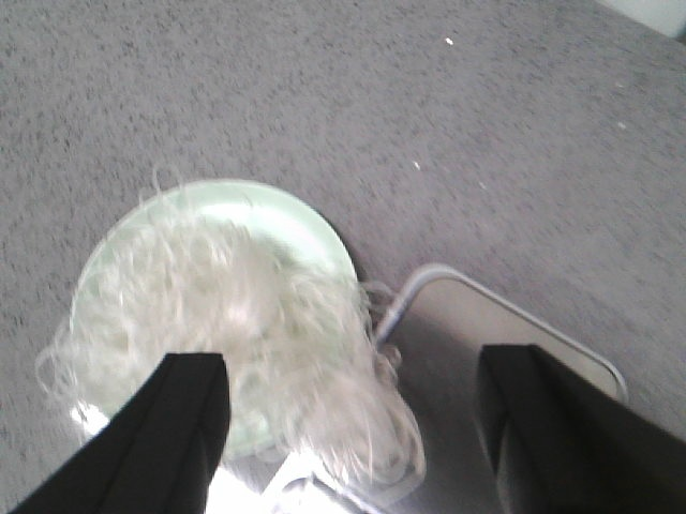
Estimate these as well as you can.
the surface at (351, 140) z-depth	0.39 meters
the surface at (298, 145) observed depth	0.39 meters
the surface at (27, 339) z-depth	0.35 meters
